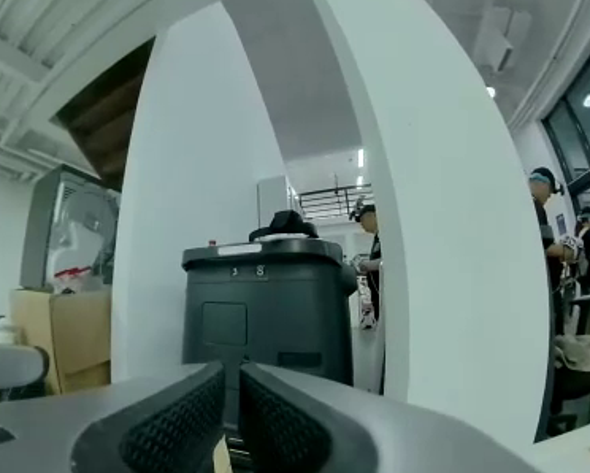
What distance is there between point (40, 281) and point (81, 243)? In centimetres, please. Number only. 36.0
What distance is there between point (295, 65) and point (389, 80)? In centimetres, please. Number only. 428.9
What distance is there between point (278, 267) and point (119, 84)? In centimetres, please. Number only. 182.5
